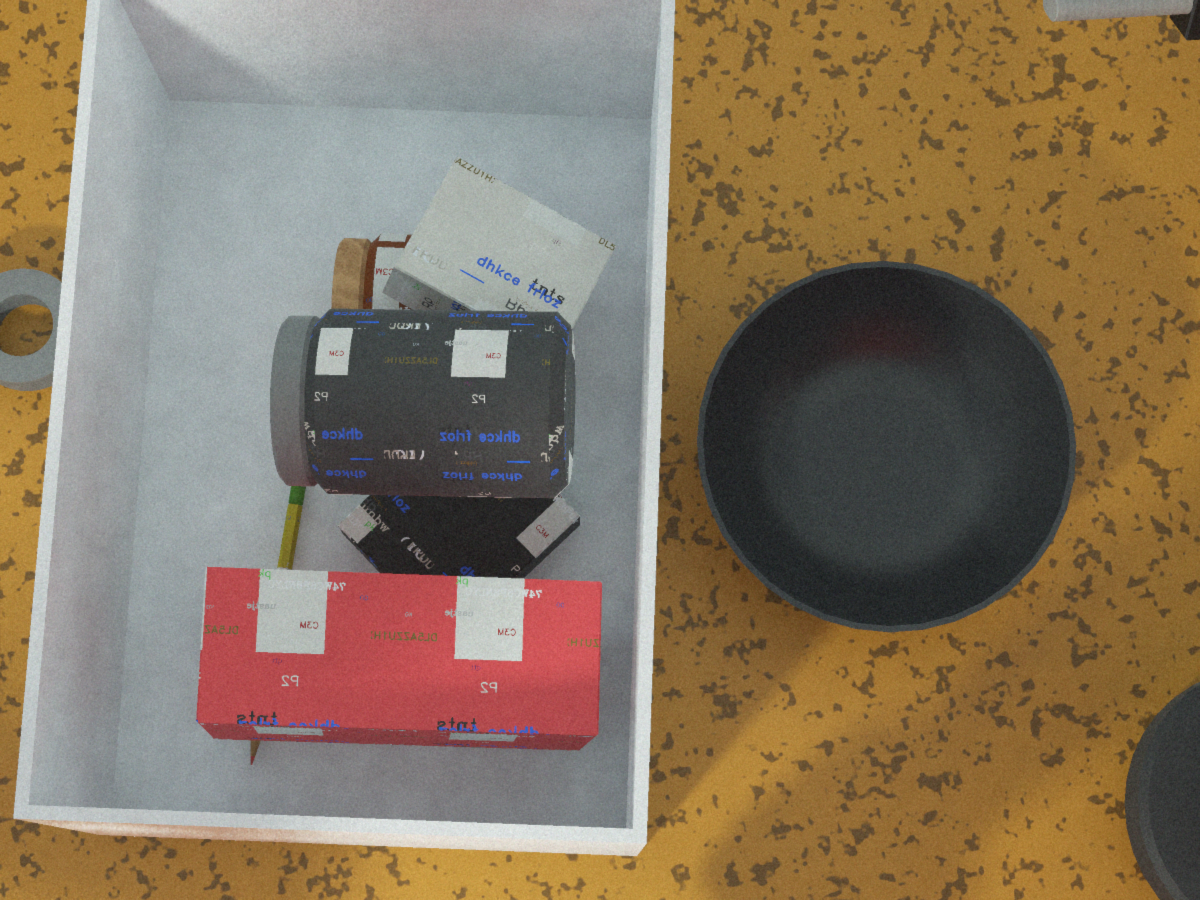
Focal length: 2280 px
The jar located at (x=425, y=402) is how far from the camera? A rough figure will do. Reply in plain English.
In camera coordinates, the jar located at (x=425, y=402) has a depth of 96 centimeters.

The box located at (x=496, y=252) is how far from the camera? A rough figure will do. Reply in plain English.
In camera coordinates, the box located at (x=496, y=252) has a depth of 104 centimeters.

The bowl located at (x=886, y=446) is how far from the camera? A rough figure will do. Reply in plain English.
In camera coordinates, the bowl located at (x=886, y=446) has a depth of 114 centimeters.

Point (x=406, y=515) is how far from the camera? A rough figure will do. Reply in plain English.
In camera coordinates, point (x=406, y=515) has a depth of 110 centimeters.

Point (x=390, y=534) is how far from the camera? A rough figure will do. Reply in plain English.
In camera coordinates, point (x=390, y=534) has a depth of 110 centimeters.

